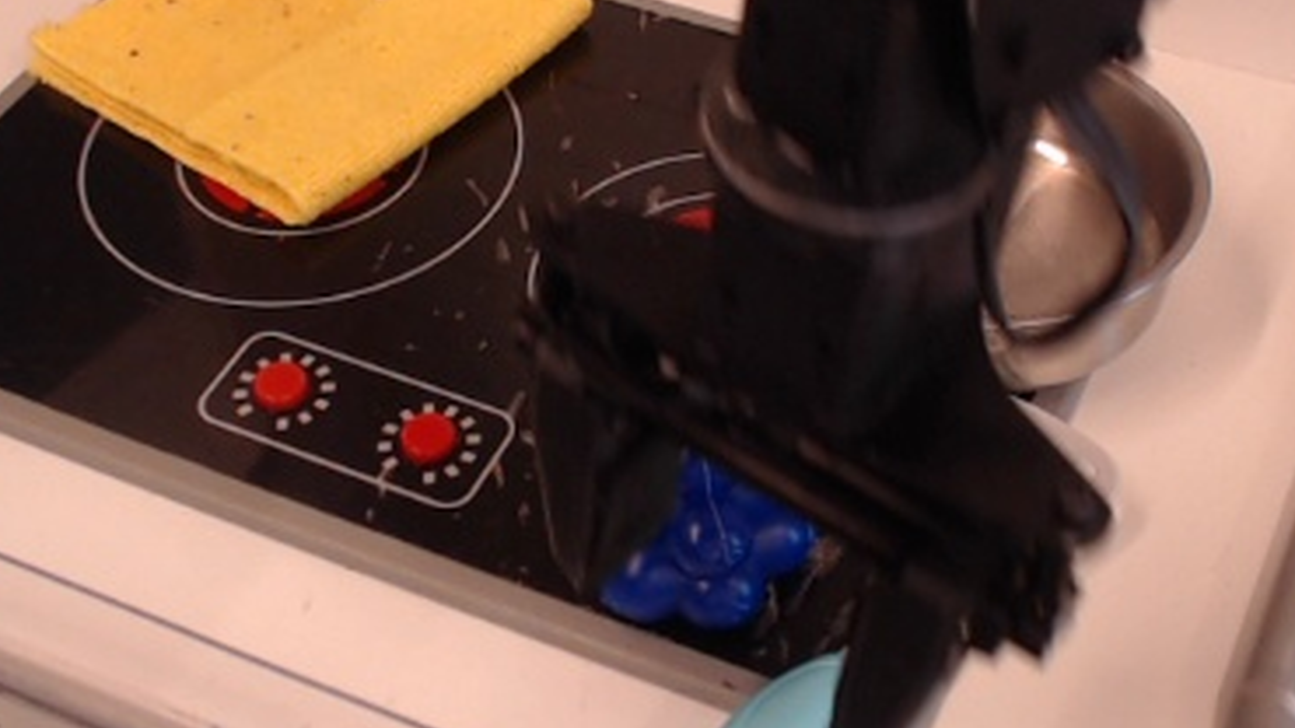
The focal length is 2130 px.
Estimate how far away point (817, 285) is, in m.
0.296
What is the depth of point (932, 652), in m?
0.318
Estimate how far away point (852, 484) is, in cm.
32.7
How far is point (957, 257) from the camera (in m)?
0.315
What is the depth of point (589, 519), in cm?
35.5
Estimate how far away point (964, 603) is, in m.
0.311
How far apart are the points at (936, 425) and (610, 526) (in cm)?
7.2
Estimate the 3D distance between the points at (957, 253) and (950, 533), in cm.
4.1
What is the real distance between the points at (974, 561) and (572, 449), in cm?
7.0
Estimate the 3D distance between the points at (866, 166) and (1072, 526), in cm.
6.4
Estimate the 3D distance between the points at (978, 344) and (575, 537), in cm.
7.9
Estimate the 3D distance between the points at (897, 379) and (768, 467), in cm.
2.8
